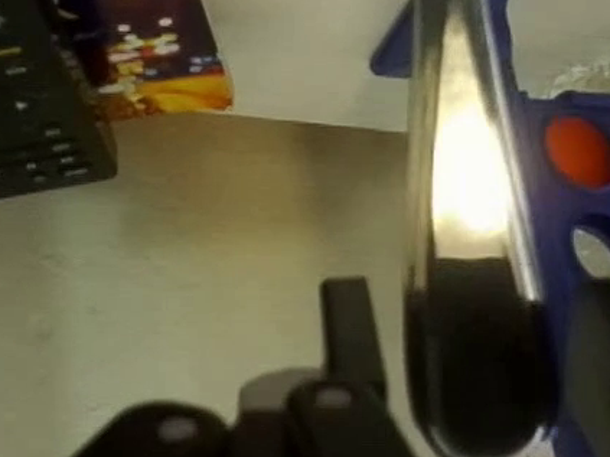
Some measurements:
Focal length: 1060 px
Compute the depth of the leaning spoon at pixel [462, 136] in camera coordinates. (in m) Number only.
0.149
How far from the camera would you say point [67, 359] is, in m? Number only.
0.376
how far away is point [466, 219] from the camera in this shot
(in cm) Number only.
15.1
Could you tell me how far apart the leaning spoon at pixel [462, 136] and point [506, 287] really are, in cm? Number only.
2.3
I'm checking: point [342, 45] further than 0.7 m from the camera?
no
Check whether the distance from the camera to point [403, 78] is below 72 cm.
yes
